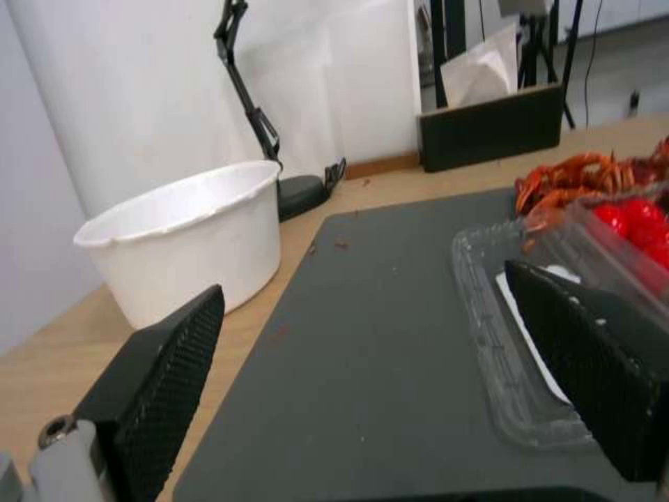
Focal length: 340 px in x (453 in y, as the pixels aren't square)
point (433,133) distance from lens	23 in
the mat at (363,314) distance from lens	12 in
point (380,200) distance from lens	22 in
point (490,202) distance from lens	17 in
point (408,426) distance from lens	8 in
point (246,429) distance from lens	9 in
